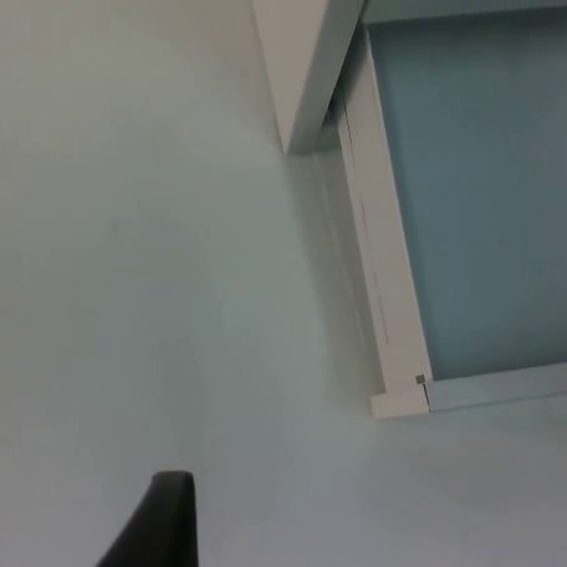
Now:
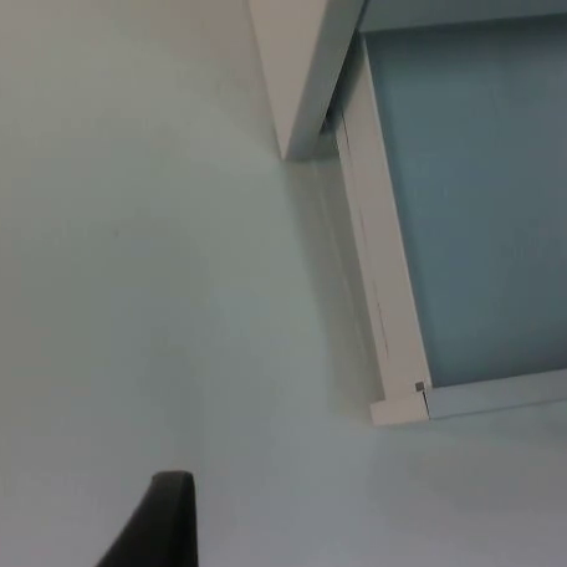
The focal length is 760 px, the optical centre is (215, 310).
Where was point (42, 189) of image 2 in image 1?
[44, 182]
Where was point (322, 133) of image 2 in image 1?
[324, 126]
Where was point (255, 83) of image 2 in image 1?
[257, 76]
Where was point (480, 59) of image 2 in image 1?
[483, 51]
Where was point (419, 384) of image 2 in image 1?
[420, 377]
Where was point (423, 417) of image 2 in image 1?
[424, 409]
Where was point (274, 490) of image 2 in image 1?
[274, 483]
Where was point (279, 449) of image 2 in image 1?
[279, 442]
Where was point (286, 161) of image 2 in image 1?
[288, 155]
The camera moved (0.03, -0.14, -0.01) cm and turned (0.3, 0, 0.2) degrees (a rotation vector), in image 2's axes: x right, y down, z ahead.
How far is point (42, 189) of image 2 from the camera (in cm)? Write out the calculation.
Match in image 1: (44, 182)
Lens distortion: small
Without the rotation = (44, 182) rotated by (-0.3, 0, -0.2) degrees = (44, 187)
Shift in x = 44 - 42 = 2 px, too small to triangulate
Depth by eye: about 40.0 cm
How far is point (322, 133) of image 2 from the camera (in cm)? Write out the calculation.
Match in image 1: (324, 126)
Lens distortion: small
Without the rotation = (324, 126) rotated by (-0.3, 0, -0.2) degrees = (323, 130)
Shift in y = 130 - 133 = -3 px, too small to triangulate
Depth by eye: about 39.2 cm
